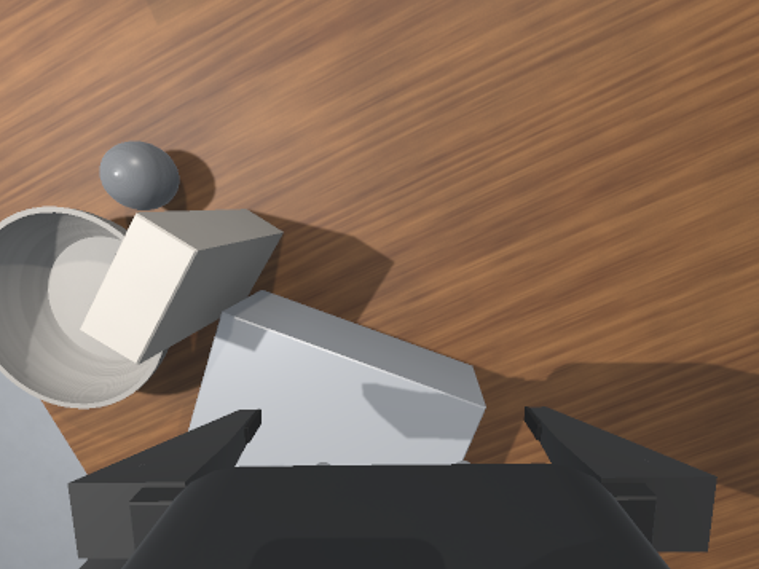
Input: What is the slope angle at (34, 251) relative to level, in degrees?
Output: 56 deg
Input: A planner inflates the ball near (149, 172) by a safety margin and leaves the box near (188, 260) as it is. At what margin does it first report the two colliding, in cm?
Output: 4 centimeters
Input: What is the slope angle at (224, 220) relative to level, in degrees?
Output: 90 deg
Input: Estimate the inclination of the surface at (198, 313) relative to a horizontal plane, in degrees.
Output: 90 deg
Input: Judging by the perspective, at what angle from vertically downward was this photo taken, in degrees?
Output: 13 deg
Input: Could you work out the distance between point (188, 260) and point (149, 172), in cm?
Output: 10 centimeters
